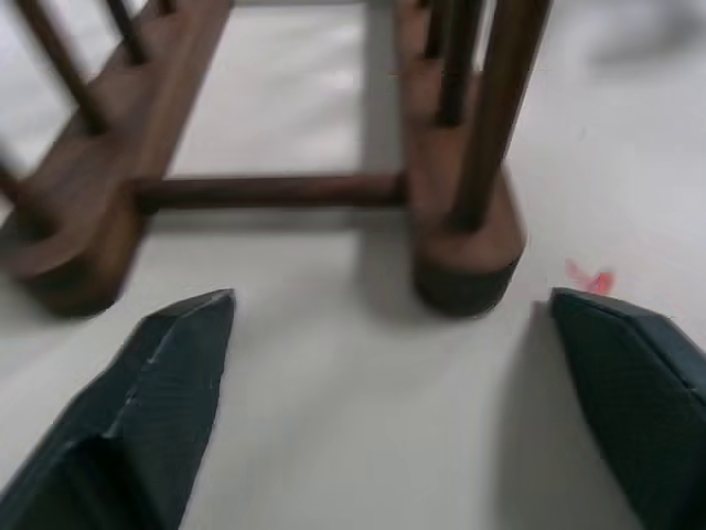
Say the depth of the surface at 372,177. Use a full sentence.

Relative to the camera, the surface at 372,177 sits at a depth of 11.1 cm.

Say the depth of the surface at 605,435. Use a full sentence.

Relative to the camera, the surface at 605,435 sits at a depth of 7.8 cm.

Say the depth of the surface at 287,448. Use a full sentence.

Relative to the camera, the surface at 287,448 sits at a depth of 8.2 cm.

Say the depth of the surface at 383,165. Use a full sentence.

Relative to the camera, the surface at 383,165 sits at a depth of 13.1 cm.

